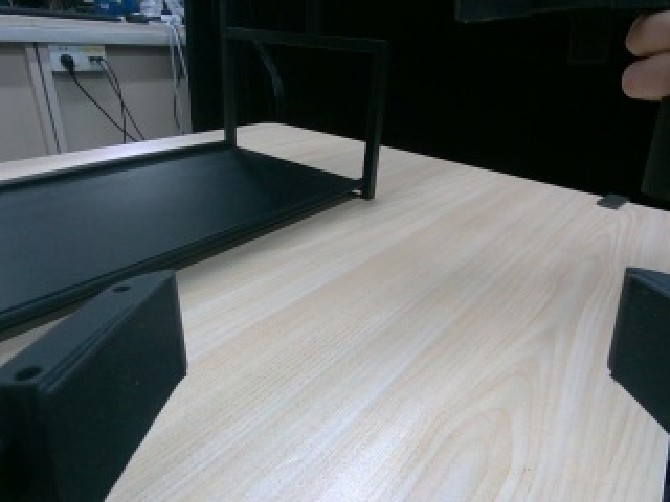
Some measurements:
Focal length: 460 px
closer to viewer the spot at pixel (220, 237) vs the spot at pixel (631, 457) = spot at pixel (631, 457)
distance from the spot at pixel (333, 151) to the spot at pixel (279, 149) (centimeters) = 7.0
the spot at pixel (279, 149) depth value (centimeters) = 59.0
